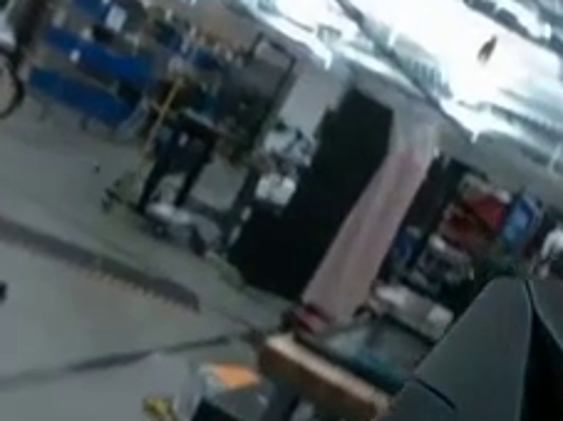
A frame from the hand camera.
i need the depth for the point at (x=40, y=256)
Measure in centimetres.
472.7 centimetres.
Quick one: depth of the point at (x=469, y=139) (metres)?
5.221 metres.
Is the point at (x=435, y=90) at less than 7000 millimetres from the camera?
Yep.
